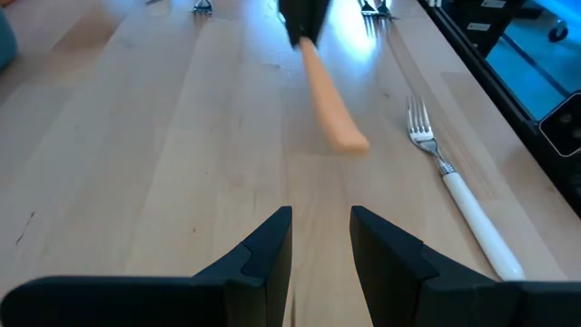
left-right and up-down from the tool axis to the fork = 13.0 centimeters right, 7.0 centimeters down.
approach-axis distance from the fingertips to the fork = 6.5 centimeters.
